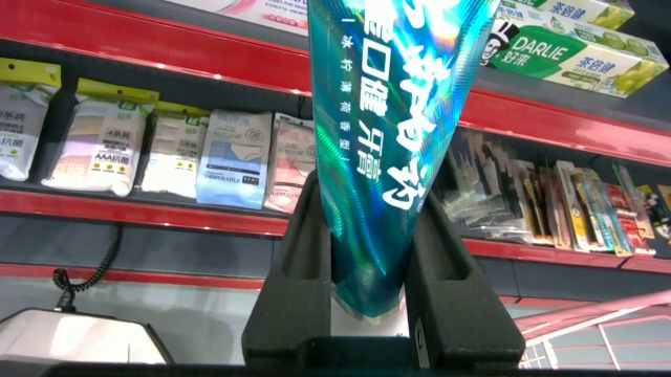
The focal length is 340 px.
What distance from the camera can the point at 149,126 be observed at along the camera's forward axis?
67.7 centimetres

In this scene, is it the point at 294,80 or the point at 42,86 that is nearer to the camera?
the point at 294,80

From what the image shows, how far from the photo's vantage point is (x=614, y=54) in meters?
0.353

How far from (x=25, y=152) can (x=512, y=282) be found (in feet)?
4.584

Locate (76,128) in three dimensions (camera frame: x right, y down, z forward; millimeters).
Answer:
(-459, -121, 625)

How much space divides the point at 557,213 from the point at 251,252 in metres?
0.843

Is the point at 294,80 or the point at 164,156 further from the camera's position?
the point at 164,156

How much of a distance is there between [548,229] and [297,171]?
647 mm

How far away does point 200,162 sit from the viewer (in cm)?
63.4

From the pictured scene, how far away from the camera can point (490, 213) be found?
0.765 meters

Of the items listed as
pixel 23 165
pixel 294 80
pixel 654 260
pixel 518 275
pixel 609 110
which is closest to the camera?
pixel 294 80

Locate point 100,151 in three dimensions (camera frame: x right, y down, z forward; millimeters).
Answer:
(-406, -77, 612)

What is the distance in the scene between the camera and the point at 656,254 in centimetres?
92.4

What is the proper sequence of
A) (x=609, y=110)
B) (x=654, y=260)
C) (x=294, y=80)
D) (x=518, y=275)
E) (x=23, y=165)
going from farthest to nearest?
(x=518, y=275) > (x=654, y=260) > (x=23, y=165) > (x=609, y=110) > (x=294, y=80)

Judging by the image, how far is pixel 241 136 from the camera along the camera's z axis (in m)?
0.681

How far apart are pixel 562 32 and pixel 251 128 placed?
53.6 cm

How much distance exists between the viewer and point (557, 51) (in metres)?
0.346

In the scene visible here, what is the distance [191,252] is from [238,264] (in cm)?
13.8

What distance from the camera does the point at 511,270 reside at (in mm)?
1242

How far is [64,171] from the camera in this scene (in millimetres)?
590

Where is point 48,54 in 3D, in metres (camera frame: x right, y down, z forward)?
(-0.528, -0.266, 0.650)

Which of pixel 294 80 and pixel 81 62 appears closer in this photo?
pixel 294 80

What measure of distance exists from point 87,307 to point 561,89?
115.2 centimetres
